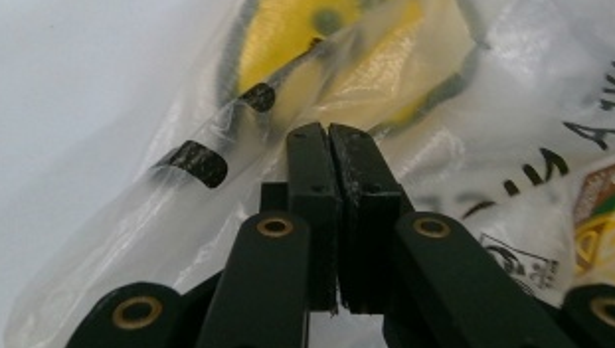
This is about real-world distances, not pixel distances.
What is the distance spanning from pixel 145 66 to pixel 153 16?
0.063 ft

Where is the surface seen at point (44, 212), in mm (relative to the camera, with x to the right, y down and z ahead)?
(-68, 10, 106)

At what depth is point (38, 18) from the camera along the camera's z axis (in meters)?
0.123

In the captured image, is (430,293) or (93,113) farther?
(93,113)

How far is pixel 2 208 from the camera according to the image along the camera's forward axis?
104 mm

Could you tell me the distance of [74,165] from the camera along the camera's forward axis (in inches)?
4.40

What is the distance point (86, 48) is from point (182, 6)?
0.034m

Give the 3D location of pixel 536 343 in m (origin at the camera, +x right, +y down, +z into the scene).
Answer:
(0.028, 0.021, 0.055)

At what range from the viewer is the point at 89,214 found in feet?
0.337

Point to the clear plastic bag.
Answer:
[495, 66]

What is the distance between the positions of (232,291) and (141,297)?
0.046 ft

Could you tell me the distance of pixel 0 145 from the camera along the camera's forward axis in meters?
0.109

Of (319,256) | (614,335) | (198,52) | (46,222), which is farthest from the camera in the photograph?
(198,52)

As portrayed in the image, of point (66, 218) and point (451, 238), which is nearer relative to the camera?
point (451, 238)

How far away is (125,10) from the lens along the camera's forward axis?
13.2cm

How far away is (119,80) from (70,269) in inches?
2.31

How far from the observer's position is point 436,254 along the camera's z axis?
71 mm

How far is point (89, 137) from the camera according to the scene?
0.378 ft
